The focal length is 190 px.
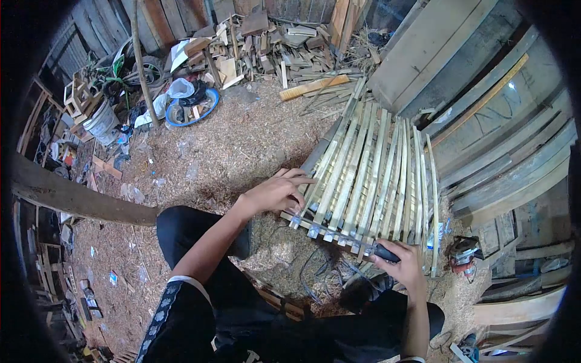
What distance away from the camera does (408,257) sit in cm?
31.2

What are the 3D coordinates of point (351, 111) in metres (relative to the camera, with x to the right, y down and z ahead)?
(0.190, -0.268, 0.604)

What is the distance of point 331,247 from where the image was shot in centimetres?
77.7

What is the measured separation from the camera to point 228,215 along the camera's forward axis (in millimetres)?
357

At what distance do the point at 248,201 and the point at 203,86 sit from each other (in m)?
1.072

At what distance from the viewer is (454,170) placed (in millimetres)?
788

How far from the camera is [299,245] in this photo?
788mm

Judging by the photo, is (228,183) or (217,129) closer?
(228,183)

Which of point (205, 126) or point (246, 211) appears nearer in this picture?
point (246, 211)

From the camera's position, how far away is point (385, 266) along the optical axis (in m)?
0.341

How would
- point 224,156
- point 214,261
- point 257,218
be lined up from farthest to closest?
point 224,156 > point 257,218 > point 214,261

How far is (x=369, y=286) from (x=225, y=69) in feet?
5.102

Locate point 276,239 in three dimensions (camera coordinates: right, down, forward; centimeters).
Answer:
(-9.5, 23.5, 80.7)

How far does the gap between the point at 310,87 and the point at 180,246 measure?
3.565ft

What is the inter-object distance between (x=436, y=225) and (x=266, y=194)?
0.513 meters

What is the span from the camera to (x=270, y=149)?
3.058ft

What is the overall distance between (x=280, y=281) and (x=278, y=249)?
15.0cm

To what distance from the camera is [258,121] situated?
3.328 ft

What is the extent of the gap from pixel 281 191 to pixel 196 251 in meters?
0.224

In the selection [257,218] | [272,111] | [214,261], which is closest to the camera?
[214,261]

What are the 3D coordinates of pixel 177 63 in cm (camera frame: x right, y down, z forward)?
(-82.7, -84.9, 87.0)

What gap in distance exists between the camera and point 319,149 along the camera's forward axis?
54.8 centimetres

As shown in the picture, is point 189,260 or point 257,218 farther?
point 257,218
